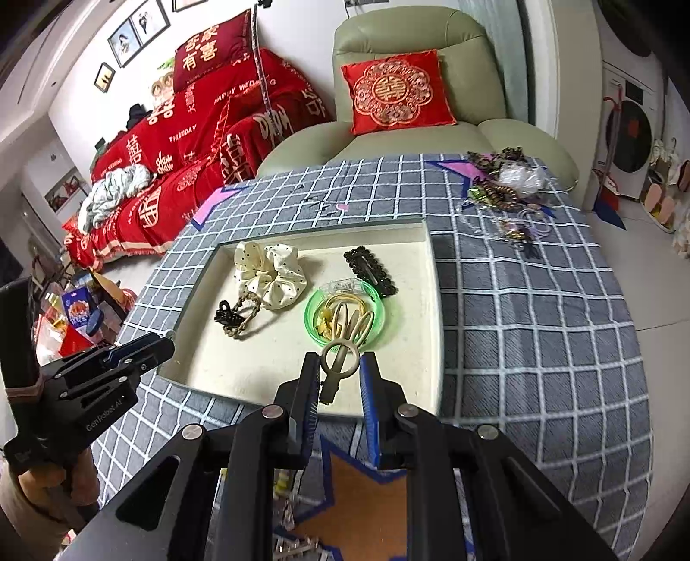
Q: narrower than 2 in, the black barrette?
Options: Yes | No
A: Yes
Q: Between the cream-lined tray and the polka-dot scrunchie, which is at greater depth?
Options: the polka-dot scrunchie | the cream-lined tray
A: the polka-dot scrunchie
